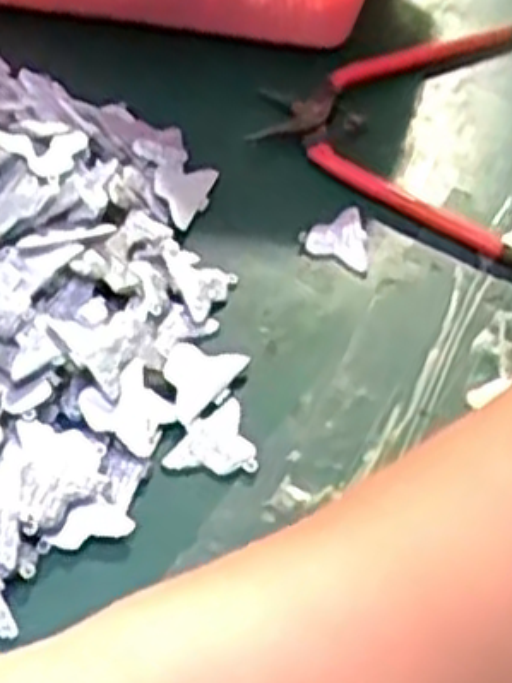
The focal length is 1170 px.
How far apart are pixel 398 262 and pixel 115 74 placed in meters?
0.180

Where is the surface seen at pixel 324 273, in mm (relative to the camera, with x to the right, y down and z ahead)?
(26, -27, 459)

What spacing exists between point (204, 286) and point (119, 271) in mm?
36

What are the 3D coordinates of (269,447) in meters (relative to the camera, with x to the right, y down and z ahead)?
(0.004, 0.036, 0.404)

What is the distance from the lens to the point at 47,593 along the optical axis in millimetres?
365

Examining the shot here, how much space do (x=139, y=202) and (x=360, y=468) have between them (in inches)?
5.74

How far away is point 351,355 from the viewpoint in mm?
429

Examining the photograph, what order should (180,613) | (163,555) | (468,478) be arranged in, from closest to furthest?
(180,613) < (468,478) < (163,555)

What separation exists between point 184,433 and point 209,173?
13.5cm

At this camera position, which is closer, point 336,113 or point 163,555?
point 163,555

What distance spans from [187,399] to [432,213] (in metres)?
0.138

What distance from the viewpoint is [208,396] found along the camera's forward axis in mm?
412

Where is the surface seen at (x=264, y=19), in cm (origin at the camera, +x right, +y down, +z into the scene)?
(0.4, -14.8, 53.5)

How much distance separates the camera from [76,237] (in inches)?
16.84

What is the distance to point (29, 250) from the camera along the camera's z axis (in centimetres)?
42.1

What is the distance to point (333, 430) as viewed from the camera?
411 millimetres

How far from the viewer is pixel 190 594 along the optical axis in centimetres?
25.1

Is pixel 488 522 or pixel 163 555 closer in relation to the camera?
pixel 488 522

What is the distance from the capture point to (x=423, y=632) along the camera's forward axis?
25.2 cm

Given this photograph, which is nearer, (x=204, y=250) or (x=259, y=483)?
(x=259, y=483)

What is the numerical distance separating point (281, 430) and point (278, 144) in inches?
5.91

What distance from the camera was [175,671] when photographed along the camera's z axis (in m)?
0.230

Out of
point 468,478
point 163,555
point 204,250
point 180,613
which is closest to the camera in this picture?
point 180,613
